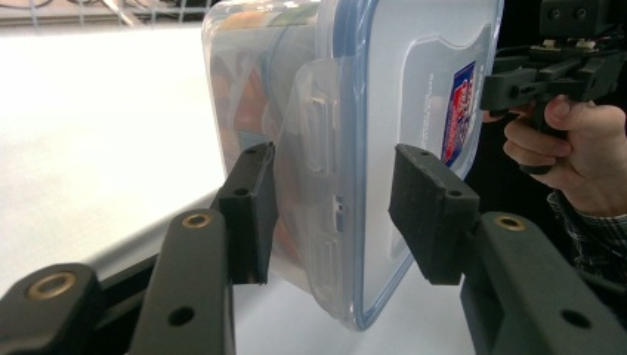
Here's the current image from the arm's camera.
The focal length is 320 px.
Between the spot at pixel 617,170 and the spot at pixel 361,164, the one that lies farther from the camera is the spot at pixel 617,170.
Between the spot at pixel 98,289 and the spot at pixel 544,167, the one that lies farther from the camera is the spot at pixel 544,167.
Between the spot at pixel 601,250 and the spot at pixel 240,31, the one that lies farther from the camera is the spot at pixel 601,250.
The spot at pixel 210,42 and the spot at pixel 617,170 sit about 34.0cm from each other.
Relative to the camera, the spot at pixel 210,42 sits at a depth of 12.9cm.
